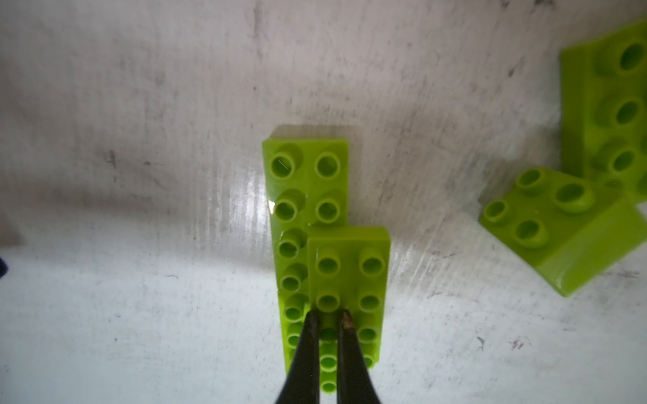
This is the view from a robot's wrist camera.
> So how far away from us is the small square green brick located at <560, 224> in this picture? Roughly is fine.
8 centimetres
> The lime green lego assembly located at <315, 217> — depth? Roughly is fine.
9 centimetres
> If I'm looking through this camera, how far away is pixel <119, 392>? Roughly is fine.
14 centimetres
